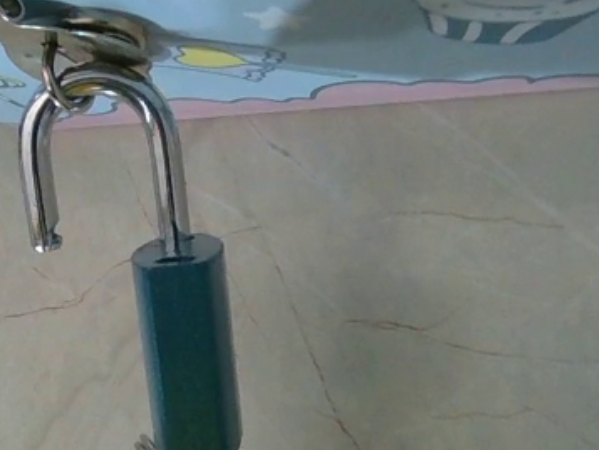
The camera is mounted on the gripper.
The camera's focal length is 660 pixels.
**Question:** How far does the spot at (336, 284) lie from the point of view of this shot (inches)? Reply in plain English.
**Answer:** The spot at (336, 284) lies at roughly 4.2 inches from the camera.

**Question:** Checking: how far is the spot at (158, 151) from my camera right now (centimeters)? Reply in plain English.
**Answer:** From the viewpoint of this photo, the spot at (158, 151) is 7.9 centimeters away.

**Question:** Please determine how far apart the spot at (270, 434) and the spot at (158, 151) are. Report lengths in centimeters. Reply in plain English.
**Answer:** In the real scene, the spot at (270, 434) and the spot at (158, 151) are separated by 5.5 centimeters, point to point.

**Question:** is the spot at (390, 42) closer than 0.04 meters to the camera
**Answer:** nope

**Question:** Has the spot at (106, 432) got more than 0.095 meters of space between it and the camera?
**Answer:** yep

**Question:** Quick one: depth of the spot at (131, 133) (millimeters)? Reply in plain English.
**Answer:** In this image, the depth of the spot at (131, 133) is roughly 140 millimeters.

